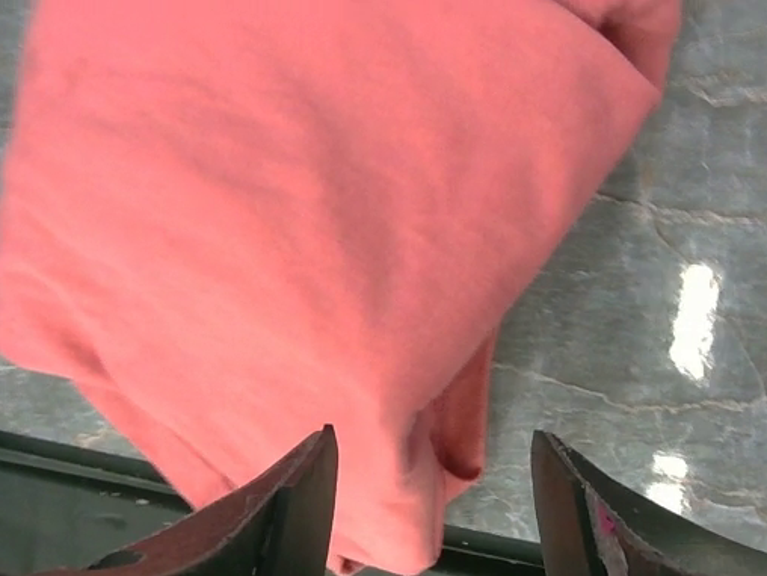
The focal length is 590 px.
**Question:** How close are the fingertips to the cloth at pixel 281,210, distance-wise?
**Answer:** Approximately 10.7cm.

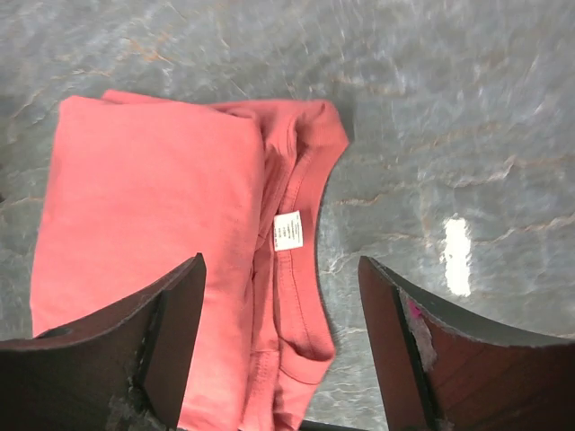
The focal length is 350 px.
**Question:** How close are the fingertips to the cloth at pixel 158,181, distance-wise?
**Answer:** Approximately 14.7cm.

